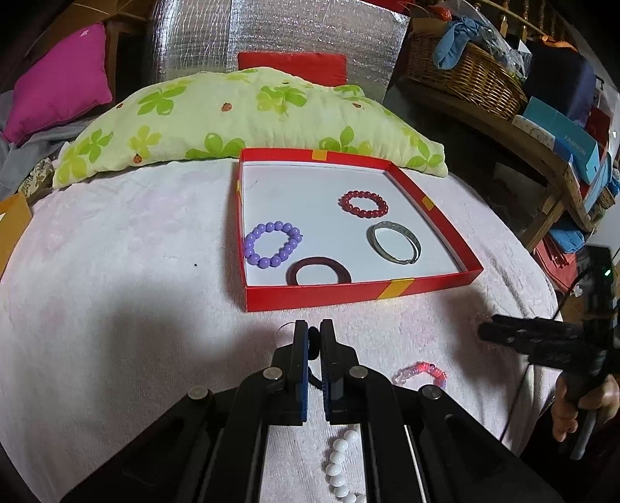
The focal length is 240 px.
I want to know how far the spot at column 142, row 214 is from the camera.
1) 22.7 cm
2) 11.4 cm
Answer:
1)
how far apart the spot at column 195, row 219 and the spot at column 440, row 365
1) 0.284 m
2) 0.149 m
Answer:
1)
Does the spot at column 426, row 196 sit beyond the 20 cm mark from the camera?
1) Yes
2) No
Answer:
1)
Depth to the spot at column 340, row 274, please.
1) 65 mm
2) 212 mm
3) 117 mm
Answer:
2)
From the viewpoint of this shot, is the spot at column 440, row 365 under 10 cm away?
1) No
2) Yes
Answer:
1)
